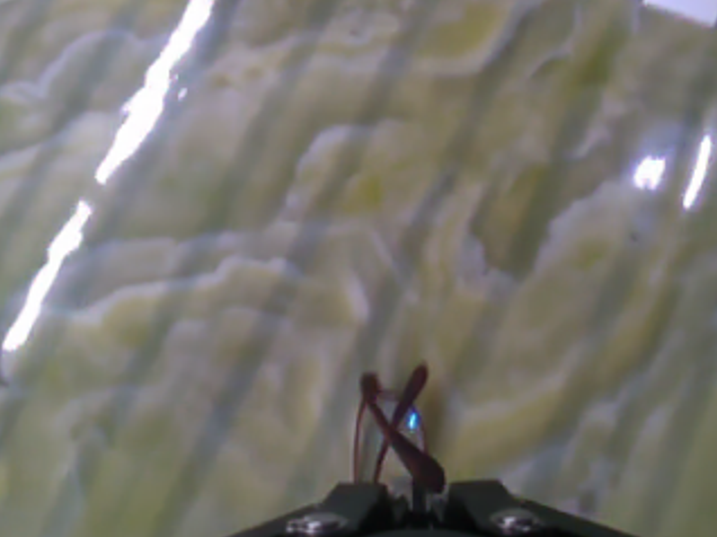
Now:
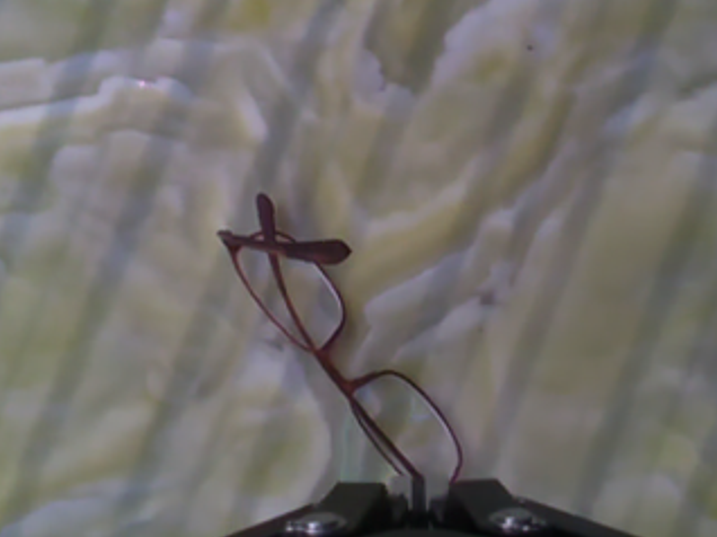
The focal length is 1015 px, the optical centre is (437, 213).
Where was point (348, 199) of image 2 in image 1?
[445, 384]
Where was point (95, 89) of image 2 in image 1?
[214, 266]
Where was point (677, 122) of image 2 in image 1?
out of view
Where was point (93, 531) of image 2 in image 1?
out of view
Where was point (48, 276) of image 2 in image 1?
[147, 447]
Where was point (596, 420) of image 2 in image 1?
out of view
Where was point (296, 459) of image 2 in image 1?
out of view
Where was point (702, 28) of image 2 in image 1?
out of view
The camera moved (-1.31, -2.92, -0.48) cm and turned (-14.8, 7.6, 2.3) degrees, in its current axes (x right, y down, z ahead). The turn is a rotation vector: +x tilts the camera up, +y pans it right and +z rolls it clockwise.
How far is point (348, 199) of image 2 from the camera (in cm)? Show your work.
Same point in image 1: (445, 384)
Lens distortion: small
Without the rotation = (445, 384) rotated by (14.8, -7.6, -2.3) degrees = (311, 122)
Disparity in y = 122 - 199 = -77 px
Pixels from centre = 122 - 213 = -91 px
Depth = (focal length * move down - pixels from centre * move ahead) / disparity = (1015 * (-2.92) - (-91) * (-0.48)) / (-77) = (-2963.8 - 43.68) / (-77) = -3007.48 / (-77) = 39.1 cm
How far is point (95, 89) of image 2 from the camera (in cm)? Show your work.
Same point in image 1: (214, 266)
Lens distortion: small
Without the rotation = (214, 266) rotated by (14.8, -7.6, -2.3) degrees = (58, 10)
Disparity in y = 10 - 89 = -79 px
Pixels from centre = 10 - 213 = -203 px
Depth = (focal length * move down - pixels from centre * move ahead) / disparity = (1015 * (-2.92) - (-203) * (-0.48)) / (-79) = (-2963.8 - 97.44) / (-79) = -3061.24 / (-79) = 38.7 cm
